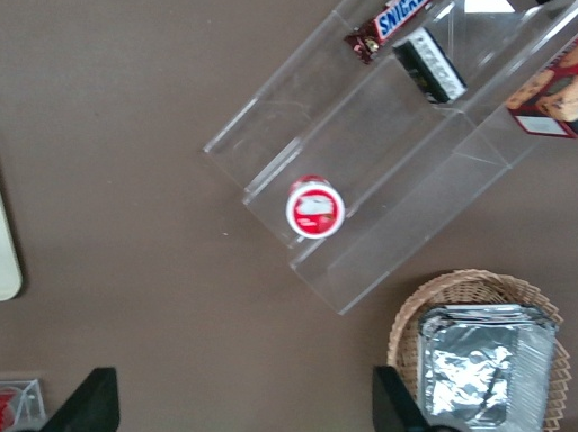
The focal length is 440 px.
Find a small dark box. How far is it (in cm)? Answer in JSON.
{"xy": [428, 64], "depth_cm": 41.4}
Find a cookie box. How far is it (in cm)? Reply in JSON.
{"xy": [572, 83], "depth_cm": 33.6}
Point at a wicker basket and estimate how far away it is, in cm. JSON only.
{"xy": [406, 326], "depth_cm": 58.2}
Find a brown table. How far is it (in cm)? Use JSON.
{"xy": [134, 86], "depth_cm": 56.5}
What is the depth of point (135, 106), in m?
0.571
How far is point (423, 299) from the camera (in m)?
0.567
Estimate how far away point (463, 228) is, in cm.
59.2
